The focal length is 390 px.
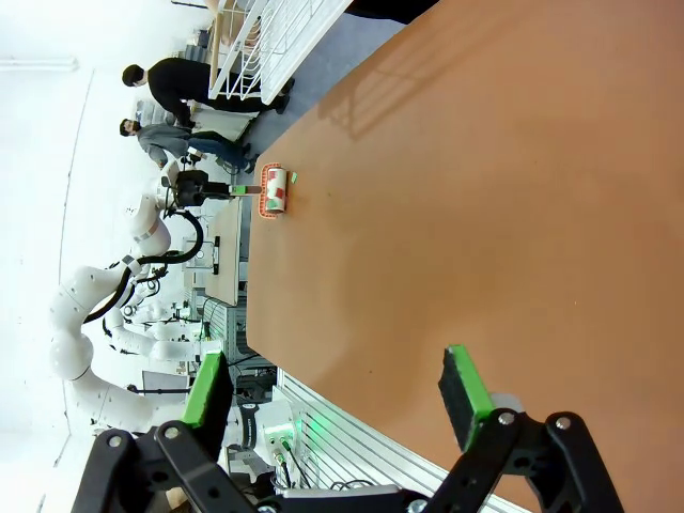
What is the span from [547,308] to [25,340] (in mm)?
3693

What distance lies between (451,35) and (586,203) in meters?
0.316

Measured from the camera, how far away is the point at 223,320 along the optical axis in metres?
1.883

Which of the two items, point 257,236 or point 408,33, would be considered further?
point 257,236

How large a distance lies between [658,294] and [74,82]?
162.23 inches

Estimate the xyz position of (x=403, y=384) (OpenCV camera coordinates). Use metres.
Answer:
(0.081, 0.161, 0.499)

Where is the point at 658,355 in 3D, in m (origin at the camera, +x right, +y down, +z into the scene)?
(0.232, 0.067, 0.210)

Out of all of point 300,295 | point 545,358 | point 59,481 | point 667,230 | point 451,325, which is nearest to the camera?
point 667,230

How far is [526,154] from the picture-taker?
34.5 cm

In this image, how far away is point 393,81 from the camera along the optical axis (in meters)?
0.582

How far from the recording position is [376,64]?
63.6 cm

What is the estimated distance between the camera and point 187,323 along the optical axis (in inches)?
100.41

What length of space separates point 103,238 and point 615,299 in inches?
136.90

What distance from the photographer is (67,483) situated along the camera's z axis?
229.9 cm

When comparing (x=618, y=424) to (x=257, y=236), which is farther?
(x=257, y=236)

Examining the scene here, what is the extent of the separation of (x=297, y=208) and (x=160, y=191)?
35.9cm

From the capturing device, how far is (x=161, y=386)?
2.205 metres

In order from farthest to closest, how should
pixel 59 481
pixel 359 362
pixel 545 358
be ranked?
1. pixel 59 481
2. pixel 359 362
3. pixel 545 358

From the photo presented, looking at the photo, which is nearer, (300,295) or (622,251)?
(622,251)

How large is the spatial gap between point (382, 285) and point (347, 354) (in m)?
0.150

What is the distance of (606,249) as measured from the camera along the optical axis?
10.37 inches

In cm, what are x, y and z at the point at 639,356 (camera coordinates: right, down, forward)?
(22.5, 7.0, 22.6)

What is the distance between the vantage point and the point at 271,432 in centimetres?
91.5
